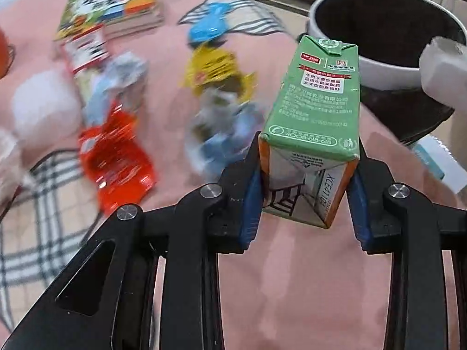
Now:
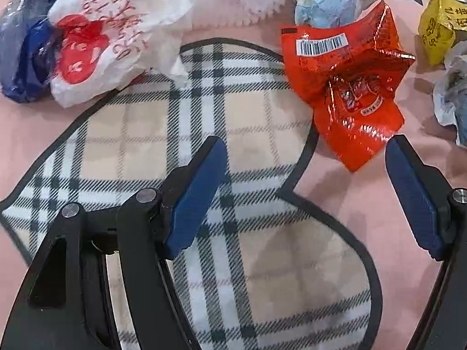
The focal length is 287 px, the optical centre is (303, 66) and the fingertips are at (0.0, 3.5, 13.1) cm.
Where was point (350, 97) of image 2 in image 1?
[114, 173]
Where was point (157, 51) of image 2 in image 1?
[10, 173]
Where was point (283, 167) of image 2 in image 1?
[86, 228]
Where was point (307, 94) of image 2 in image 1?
[92, 177]
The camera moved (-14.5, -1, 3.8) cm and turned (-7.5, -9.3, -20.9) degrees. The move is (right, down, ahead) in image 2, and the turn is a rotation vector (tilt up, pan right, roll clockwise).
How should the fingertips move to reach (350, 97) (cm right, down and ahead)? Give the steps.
Same point in image 1: (114, 173)
Lens distortion: too large to triangulate
Depth by eye ≈ 14.1 cm
Right of the camera = (x - centre x) · depth / focal length = (350 - 303) · 14.1 / 287 = 2.3 cm
Down from the camera = (y - centre y) · depth / focal length = (97 - 66) · 14.1 / 287 = 1.5 cm
From the fingertips = (right, down, depth) - fingertips = (2.3, 1.5, 14.1) - (0.0, 3.5, 13.1) = (2.3, -2.0, 1.0) cm
Between the fingers? maybe
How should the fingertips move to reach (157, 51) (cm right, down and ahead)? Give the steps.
Same point in image 1: (10, 173)
Lens distortion: too large to triangulate
Depth by eye ≈ 11.7 cm
Right of the camera ≈ -6.5 cm
Down from the camera ≈ -0.7 cm
From the fingertips = (right, down, depth) - fingertips = (-6.5, -0.7, 11.7) - (0.0, 3.5, 13.1) = (-6.5, -4.2, -1.4) cm
Between the fingers? no
